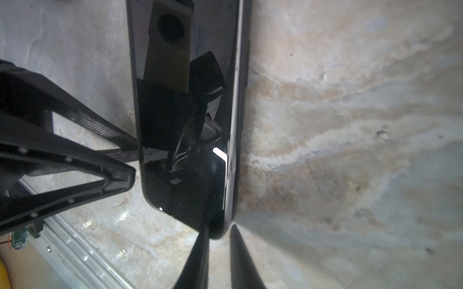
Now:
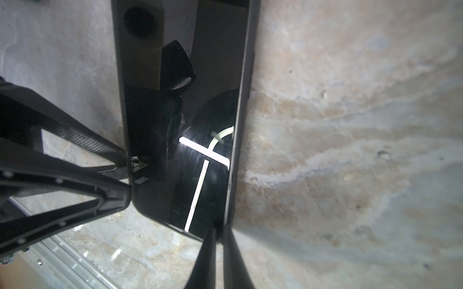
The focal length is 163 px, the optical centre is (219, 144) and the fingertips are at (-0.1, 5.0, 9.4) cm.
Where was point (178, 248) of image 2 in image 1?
[181, 234]
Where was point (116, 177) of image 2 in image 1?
[121, 160]
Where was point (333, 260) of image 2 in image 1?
[333, 245]
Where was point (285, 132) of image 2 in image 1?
[286, 114]
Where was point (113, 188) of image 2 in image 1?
[118, 170]
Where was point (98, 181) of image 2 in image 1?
[104, 161]
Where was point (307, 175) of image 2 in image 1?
[307, 156]
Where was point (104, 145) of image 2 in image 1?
[110, 129]
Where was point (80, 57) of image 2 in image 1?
[97, 48]
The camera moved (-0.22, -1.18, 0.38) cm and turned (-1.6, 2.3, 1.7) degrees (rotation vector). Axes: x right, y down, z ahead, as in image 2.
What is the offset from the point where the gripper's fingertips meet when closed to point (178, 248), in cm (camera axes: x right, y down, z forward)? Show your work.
Same point in image 1: (181, 234)
Lens distortion: small
Corrected for the turn = (181, 234) rotated by (1.6, -2.3, -1.7) degrees = (177, 230)
Parallax in y = 230 - 248 = -18 px
Pixels from centre = 230 - 144 = 86 px
Depth = (focal length * move down - pixels from centre * move ahead) / parallax = (163 * (-1.18) - 86 * 0.38) / (-18) = (-192.34 - 32.68) / (-18) = -225.02 / (-18) = 12.5 cm
Right of the camera: about -3.1 cm
Down from the camera: about 7.5 cm
Offset = (right, down, depth) - fingertips = (-3.1, 7.5, 12.5) - (-0.1, 5.0, 9.4) = (-3.0, 2.5, 3.1) cm
Between the fingers? no
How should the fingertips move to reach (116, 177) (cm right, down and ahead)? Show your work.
Same point in image 1: (121, 160)
Lens distortion: small
Corrected for the turn = (121, 160) rotated by (1.6, -2.3, -1.7) degrees = (113, 159)
Parallax in y = 159 - 177 = -18 px
Pixels from centre = 159 - 144 = 15 px
Depth = (focal length * move down - pixels from centre * move ahead) / parallax = (163 * (-1.18) - 15 * 0.38) / (-18) = (-192.34 - 5.7) / (-18) = -198.04 / (-18) = 11.0 cm
Right of the camera = (x - centre x) * depth / focal length = (116 - 219) * 11.0 / 163 = -7.0 cm
Down from the camera = (y - centre y) * depth / focal length = (177 - 144) * 11.0 / 163 = 2.2 cm
Offset = (right, down, depth) - fingertips = (-7.0, 2.2, 11.0) - (-0.1, 5.0, 9.4) = (-6.9, -2.8, 1.6) cm
Between the fingers? no
